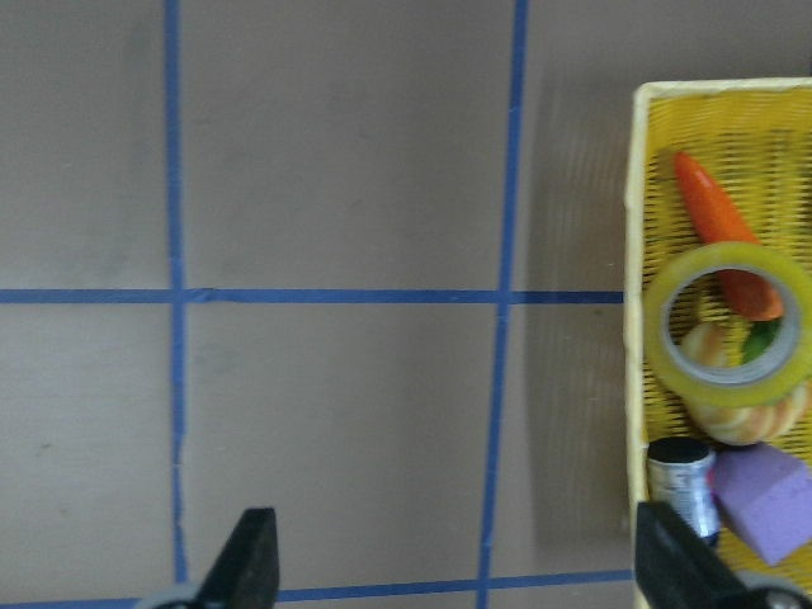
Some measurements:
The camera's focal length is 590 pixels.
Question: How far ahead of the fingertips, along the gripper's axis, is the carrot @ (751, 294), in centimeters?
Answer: 27.4 cm

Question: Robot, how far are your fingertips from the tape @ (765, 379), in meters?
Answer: 0.321 m

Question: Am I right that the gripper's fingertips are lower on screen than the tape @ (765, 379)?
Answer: yes

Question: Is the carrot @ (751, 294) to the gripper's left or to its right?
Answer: right

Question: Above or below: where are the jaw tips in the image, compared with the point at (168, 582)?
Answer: above

